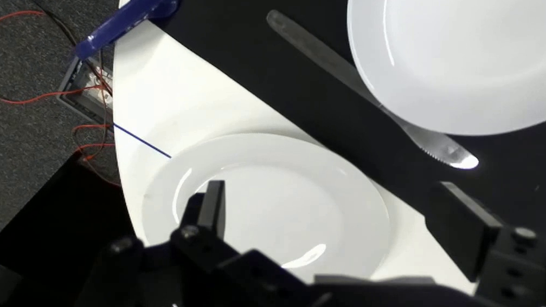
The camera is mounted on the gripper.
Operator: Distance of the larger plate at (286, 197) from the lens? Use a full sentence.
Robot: The estimated depth of the larger plate at (286, 197) from the camera is 0.360 metres.
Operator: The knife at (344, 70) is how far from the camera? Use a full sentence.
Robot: The depth of the knife at (344, 70) is 0.287 metres.
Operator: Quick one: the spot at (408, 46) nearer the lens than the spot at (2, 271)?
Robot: Yes.
